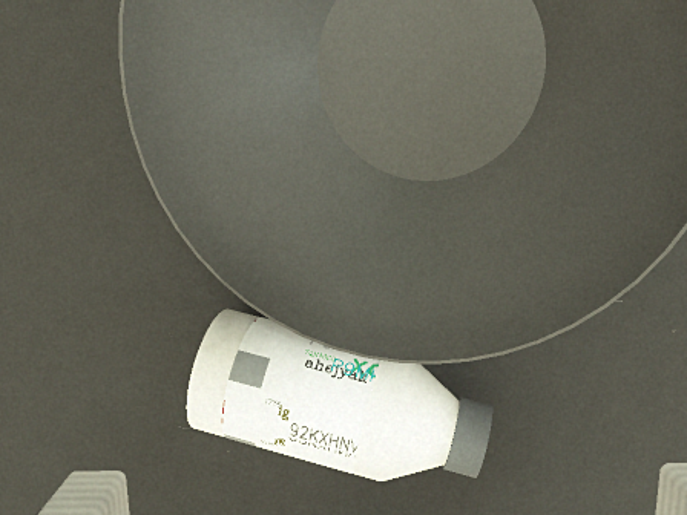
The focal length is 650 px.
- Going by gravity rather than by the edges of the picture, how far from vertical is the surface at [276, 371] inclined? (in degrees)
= 43
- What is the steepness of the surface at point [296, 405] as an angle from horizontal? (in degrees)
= 24
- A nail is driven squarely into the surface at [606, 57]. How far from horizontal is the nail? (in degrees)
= 42
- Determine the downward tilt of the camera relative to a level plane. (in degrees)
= 65
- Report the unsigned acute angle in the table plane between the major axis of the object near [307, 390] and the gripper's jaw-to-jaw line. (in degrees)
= 10
